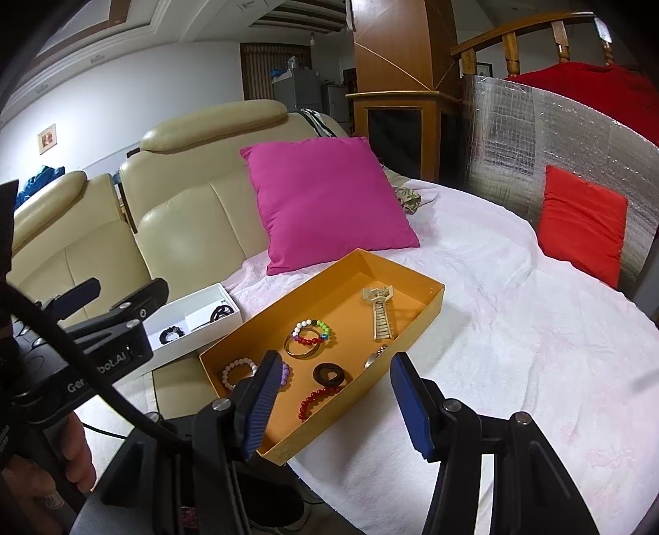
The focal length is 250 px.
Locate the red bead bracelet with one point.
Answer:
(315, 401)

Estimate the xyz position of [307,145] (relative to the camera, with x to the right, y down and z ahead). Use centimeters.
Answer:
(-7.0, -37.7, 58.3)

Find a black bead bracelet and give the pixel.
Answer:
[171,333]

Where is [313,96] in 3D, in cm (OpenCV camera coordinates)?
(-36.0, -337.7, 347.1)

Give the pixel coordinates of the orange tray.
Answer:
(231, 381)

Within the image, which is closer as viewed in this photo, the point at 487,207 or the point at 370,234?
the point at 370,234

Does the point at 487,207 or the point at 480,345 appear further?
the point at 487,207

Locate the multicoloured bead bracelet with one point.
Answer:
(315, 331)

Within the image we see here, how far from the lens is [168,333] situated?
1.458 ft

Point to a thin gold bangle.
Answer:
(303, 348)

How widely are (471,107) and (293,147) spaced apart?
830mm

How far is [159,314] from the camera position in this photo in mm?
460

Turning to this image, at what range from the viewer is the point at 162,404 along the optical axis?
32.0cm

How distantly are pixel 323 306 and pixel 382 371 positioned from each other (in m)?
0.181

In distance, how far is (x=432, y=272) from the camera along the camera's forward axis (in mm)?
534

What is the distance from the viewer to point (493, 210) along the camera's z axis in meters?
0.660

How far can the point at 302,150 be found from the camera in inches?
22.63

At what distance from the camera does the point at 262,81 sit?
3.198 metres

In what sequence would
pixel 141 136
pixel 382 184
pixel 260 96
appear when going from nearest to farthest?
1. pixel 382 184
2. pixel 141 136
3. pixel 260 96

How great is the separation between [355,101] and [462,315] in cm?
103.8

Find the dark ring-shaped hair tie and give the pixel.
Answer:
(328,375)

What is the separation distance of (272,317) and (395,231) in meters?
0.383

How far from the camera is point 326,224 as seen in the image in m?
0.555
